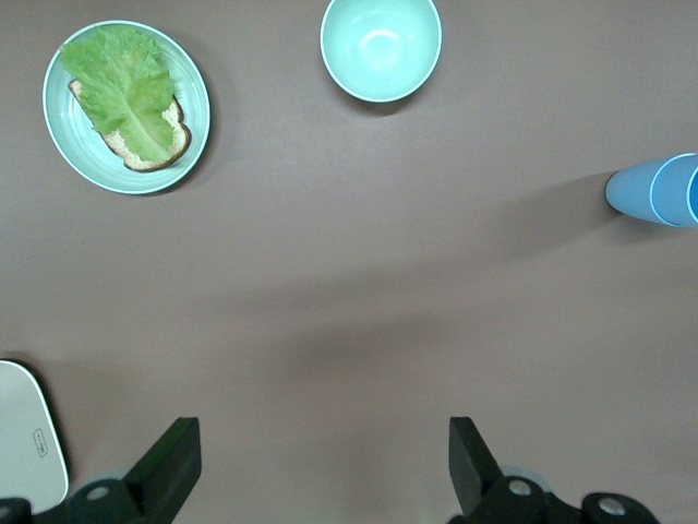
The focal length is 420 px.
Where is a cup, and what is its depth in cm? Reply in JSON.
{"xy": [674, 193], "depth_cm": 42.9}
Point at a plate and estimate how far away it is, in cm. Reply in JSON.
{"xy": [79, 142], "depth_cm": 52.4}
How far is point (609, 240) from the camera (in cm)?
56.1
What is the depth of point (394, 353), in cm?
58.9
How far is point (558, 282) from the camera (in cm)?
57.1
